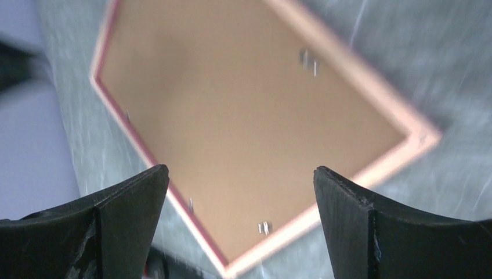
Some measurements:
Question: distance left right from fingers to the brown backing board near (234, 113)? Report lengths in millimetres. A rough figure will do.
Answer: left: 15 mm

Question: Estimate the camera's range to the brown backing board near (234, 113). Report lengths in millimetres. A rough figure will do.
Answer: approx. 320 mm

